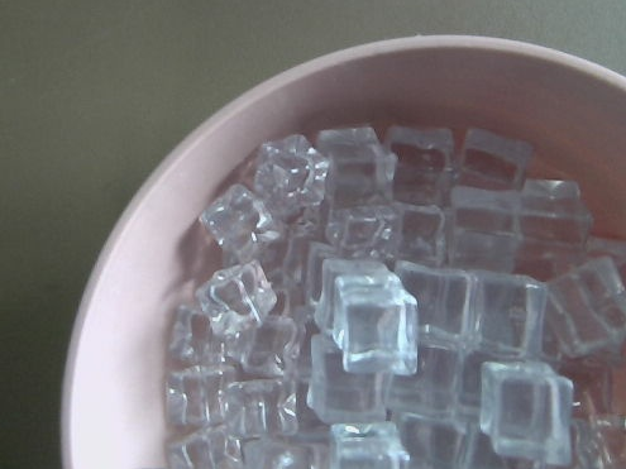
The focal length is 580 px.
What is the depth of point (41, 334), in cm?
25.1
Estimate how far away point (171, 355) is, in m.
0.205
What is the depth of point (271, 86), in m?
0.157
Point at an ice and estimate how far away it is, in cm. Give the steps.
Position in the image: (526, 406)
Endpoints: (481, 412), (570, 413)
Apparent size = sqrt((570 - 481)^2 + (413 - 412)^2) = 89 px
Real size ≈ 2.5 cm
Distance = focal length * real size / apparent size = 580 * 2.5 / 89 = 16.3 cm
